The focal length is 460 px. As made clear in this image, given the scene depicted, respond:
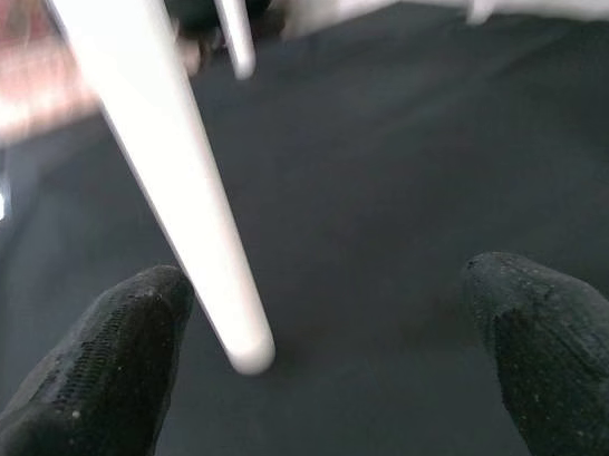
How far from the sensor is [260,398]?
8.61 inches

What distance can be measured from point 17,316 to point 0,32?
1.017 meters

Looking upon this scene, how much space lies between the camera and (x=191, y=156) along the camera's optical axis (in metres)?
0.155

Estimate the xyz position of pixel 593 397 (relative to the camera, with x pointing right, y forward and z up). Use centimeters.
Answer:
(4.0, 6.2, -2.3)

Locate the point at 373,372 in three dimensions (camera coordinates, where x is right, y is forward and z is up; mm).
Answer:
(33, 221, -71)

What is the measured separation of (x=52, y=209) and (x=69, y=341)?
1.348 feet

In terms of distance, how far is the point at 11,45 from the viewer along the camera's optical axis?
1047mm

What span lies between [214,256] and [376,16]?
2.405 feet

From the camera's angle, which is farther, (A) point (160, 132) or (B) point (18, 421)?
(A) point (160, 132)

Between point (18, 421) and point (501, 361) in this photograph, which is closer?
point (18, 421)

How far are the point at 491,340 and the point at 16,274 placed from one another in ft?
1.208

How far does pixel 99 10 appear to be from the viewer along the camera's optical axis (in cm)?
12.2

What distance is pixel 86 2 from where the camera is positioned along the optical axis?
0.395 feet

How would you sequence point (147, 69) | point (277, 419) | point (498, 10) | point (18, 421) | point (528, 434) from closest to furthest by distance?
point (18, 421) < point (528, 434) < point (147, 69) < point (277, 419) < point (498, 10)

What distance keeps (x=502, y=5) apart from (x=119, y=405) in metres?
0.762

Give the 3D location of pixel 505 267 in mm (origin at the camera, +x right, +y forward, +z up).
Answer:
(39, 88, -8)

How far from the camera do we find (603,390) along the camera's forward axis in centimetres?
6.1

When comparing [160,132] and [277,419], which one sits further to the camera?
[277,419]

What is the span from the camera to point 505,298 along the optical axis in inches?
3.22

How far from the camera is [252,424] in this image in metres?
0.208

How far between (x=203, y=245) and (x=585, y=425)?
137 millimetres

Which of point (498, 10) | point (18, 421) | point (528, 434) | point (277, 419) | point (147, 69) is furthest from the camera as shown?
point (498, 10)

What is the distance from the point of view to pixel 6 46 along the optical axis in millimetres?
1044
